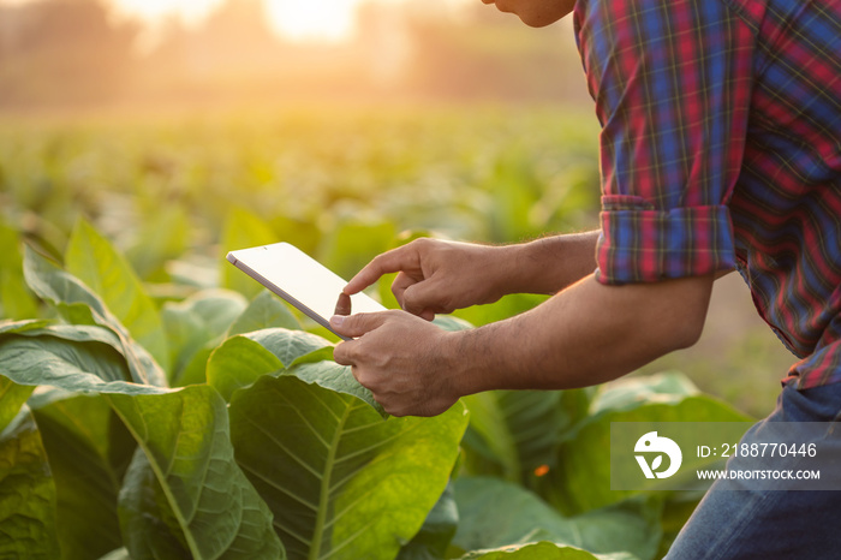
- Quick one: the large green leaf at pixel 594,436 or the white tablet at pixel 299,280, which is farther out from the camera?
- The farther one is the large green leaf.
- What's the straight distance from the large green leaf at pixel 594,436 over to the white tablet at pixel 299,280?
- It comes to 50.9 centimetres.
